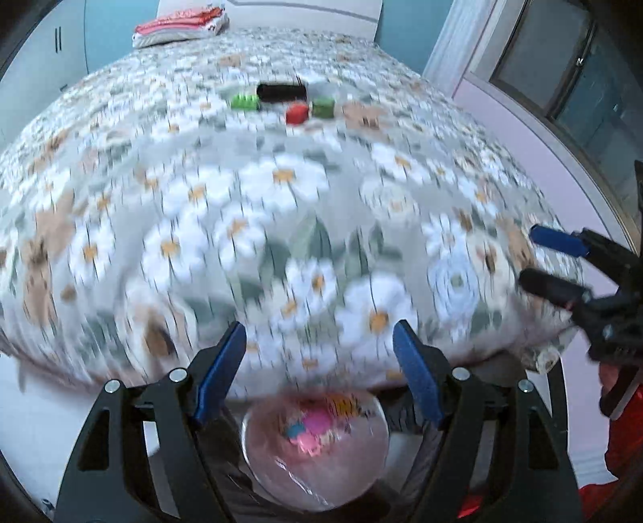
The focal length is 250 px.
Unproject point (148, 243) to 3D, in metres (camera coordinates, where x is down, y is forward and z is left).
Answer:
(-0.017, 0.166, 0.140)

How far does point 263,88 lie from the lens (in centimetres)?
32.4

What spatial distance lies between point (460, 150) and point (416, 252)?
339 mm

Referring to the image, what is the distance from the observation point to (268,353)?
0.581ft

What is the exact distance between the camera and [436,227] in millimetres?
225

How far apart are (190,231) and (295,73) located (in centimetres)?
52.5

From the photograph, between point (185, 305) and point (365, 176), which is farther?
point (365, 176)

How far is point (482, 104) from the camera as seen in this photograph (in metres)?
1.15

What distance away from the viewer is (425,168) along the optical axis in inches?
11.34

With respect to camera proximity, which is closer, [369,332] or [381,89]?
[369,332]

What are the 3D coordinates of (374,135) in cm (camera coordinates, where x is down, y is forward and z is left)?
(-18.6, 31.8, -8.0)

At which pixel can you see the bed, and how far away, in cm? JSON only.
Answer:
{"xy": [281, 193], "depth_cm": 20.6}

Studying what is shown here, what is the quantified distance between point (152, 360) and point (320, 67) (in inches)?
29.94

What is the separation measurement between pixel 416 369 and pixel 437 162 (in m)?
0.33

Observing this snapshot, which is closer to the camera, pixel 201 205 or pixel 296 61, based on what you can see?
pixel 201 205

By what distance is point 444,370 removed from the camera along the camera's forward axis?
7.6cm

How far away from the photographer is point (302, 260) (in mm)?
185

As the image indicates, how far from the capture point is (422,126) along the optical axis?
0.39m

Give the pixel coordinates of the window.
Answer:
(570, 81)

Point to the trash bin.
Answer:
(277, 474)
